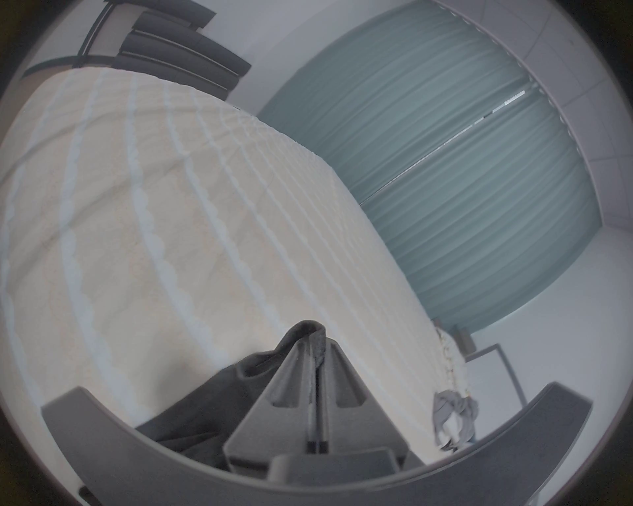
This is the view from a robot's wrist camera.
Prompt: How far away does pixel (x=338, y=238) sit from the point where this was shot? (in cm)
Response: Somewhere near 47.2 centimeters.

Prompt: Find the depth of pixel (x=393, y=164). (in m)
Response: About 1.264 meters.

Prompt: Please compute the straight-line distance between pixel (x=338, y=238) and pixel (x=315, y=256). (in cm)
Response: About 17.0 centimeters.

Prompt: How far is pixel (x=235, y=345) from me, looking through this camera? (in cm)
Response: Looks like 13.4 centimeters.

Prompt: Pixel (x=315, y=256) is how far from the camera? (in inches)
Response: Roughly 12.7 inches from the viewpoint.

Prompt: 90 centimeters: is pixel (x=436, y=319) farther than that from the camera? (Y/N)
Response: Y

